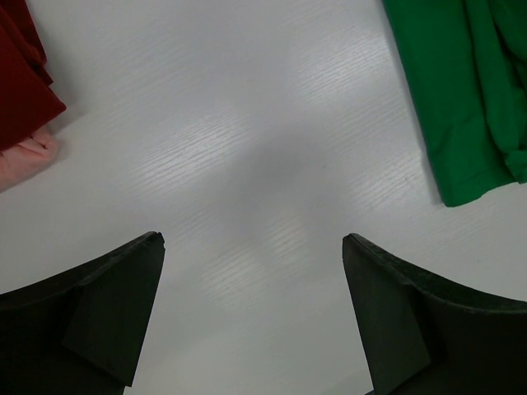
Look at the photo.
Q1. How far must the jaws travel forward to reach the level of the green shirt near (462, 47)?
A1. The forward offset of the green shirt from the gripper's fingertips along the gripper's pointing direction is 8.1 inches.

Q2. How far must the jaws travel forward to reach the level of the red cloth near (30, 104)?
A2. The forward offset of the red cloth near (30, 104) from the gripper's fingertips along the gripper's pointing direction is 4.8 inches.

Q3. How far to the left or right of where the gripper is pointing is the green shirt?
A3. I need to move sideways to line up with the green shirt, and the move is 7.2 inches to the right.

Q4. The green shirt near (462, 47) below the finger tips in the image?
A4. No.

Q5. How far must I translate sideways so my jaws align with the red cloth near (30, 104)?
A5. The left/right gap between the gripper fingers and the red cloth near (30, 104) measures 6.5 inches to the left.

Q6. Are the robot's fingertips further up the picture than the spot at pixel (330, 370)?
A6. Yes.

